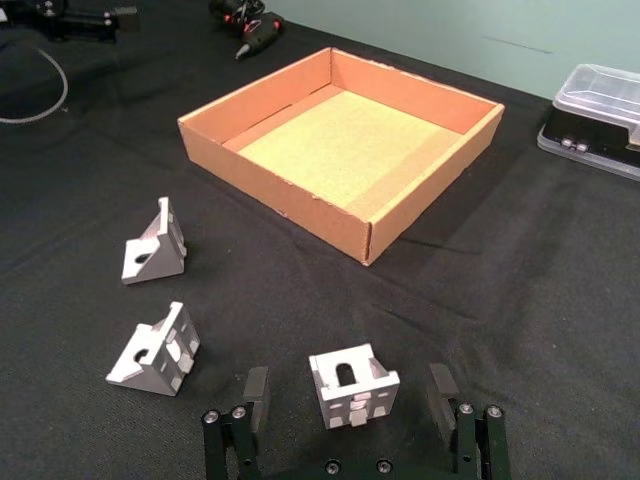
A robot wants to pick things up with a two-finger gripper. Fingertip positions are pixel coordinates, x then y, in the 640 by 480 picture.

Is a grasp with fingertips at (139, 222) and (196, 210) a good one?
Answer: No

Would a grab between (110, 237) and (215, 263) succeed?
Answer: Yes

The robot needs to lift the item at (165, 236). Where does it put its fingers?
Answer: [[141, 223], [185, 277]]

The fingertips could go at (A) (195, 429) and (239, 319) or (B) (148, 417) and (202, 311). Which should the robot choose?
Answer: B

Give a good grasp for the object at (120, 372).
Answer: [[112, 333], [223, 376]]

